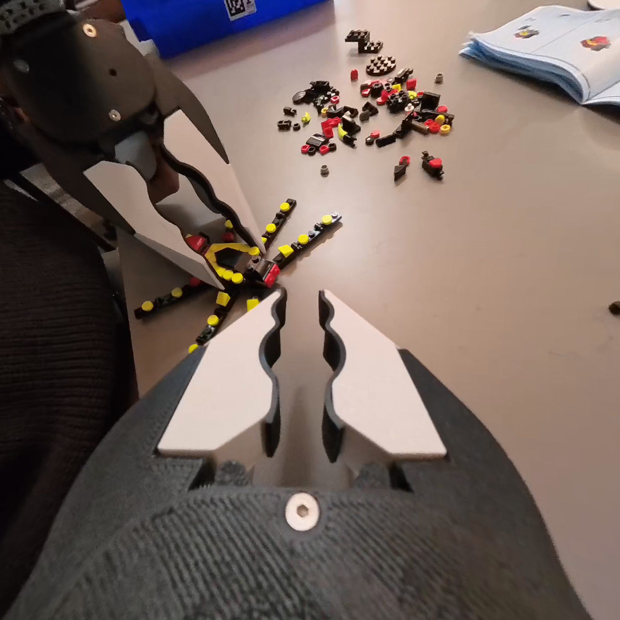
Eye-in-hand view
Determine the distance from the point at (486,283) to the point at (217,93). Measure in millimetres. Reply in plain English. Straight-line distance, the point at (486,283) to the point at (217,93): 386 mm.
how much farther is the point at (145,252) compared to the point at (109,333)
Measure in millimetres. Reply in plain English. In this image, the point at (145,252) is behind the point at (109,333) by roughly 48 mm.
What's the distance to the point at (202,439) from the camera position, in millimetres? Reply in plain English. The point at (202,439) lies at roughly 64 mm from the camera.
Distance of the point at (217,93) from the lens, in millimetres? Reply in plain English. The camera sees the point at (217,93) at a depth of 360 mm.
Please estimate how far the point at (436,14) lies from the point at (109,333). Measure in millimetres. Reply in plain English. The straight-line distance between the point at (436,14) and the point at (109,333) is 493 mm.
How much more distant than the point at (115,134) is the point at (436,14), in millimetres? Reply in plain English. Measured from the camera, the point at (436,14) sits behind the point at (115,134) by 178 mm.
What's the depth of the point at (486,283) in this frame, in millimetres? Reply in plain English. Measured from the camera, the point at (486,283) is 186 mm away.
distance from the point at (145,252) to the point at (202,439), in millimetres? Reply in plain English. The distance of the point at (145,252) from the point at (202,439) is about 243 mm.
